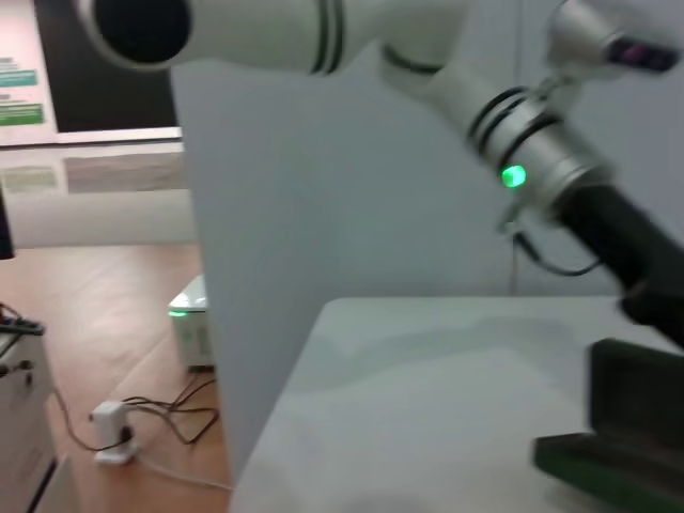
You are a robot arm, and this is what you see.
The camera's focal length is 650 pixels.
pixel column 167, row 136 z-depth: 680cm
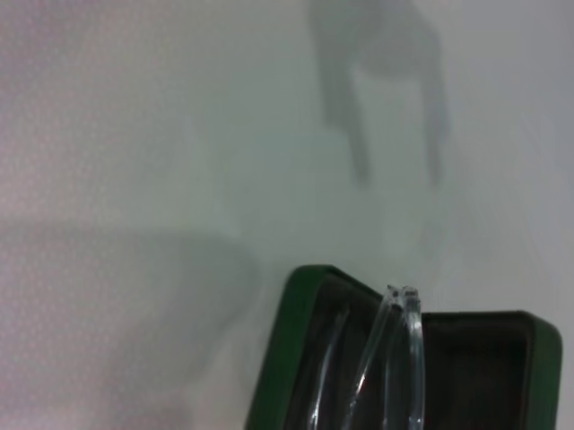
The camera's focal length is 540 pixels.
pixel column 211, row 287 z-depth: 19cm
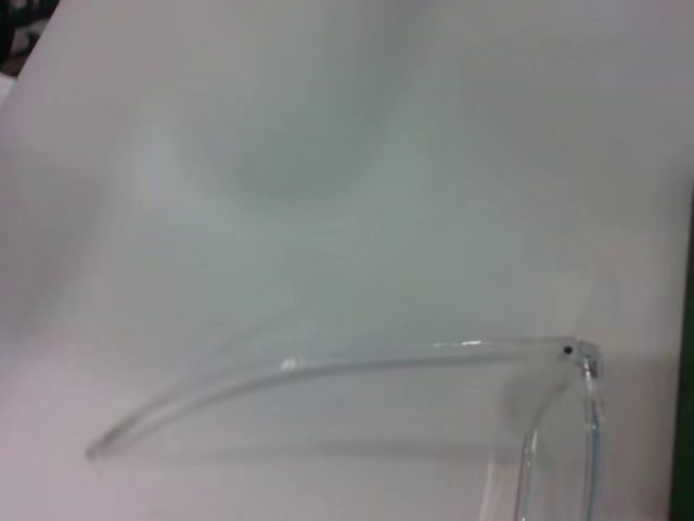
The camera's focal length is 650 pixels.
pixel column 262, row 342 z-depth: 22cm
